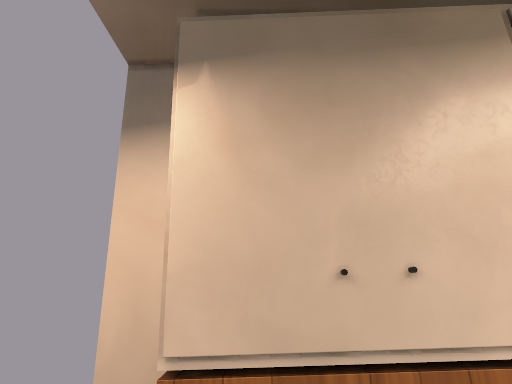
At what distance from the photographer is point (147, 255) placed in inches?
44.75

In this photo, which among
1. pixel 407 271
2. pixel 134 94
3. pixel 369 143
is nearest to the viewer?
pixel 407 271

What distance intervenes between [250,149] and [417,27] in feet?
2.39

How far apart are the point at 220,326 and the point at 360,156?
614 mm

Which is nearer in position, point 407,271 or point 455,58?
point 407,271

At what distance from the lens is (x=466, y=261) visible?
2.589 ft

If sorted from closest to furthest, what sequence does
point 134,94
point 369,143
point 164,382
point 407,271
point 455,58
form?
point 164,382 < point 407,271 < point 369,143 < point 455,58 < point 134,94

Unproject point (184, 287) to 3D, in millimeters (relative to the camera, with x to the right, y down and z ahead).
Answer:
(-189, 252, 783)

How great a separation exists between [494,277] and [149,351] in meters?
1.08

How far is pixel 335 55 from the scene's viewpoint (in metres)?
0.99

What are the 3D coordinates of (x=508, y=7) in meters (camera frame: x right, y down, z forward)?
(0.895, -0.654, 1.051)

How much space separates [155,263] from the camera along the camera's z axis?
1.13 m

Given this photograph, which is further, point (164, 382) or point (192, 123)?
point (192, 123)

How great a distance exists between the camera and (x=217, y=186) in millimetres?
863

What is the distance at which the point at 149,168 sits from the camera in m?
1.24

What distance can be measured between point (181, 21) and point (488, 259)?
3.988ft

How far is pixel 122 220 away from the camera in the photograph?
3.867 feet

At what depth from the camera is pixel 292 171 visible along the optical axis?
2.862 feet

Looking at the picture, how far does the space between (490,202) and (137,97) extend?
1.38 m

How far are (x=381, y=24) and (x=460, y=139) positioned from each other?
477 millimetres

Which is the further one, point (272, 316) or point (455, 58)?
point (455, 58)

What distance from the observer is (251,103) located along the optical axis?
94.2cm

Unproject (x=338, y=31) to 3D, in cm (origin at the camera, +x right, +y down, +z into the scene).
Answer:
(28.3, -55.1, 101.9)
